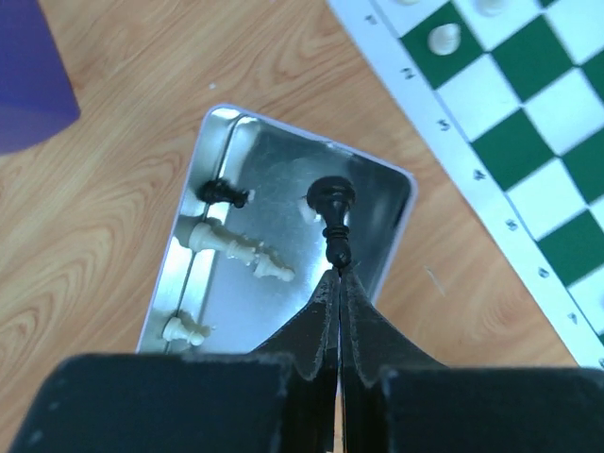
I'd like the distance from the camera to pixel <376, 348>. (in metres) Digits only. 0.078
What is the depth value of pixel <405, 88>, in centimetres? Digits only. 23.9
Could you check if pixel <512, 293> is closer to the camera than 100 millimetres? no
